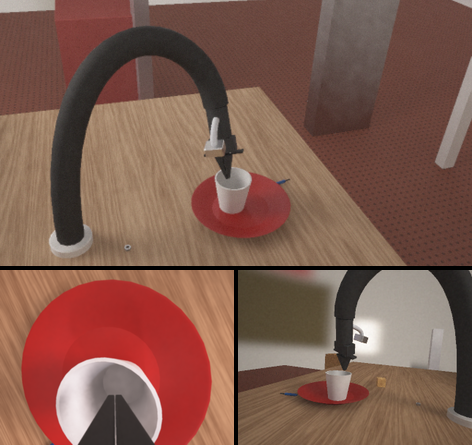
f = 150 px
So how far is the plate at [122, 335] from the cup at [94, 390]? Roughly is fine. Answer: 0.08 m.
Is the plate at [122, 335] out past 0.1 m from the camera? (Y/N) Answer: Y.
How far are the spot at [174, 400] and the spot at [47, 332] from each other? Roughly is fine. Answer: 0.19 m.
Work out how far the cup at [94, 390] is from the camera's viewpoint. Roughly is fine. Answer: 0.18 m.
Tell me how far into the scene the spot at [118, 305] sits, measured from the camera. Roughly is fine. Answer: 0.18 m.
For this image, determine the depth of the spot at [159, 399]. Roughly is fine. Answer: 0.19 m.
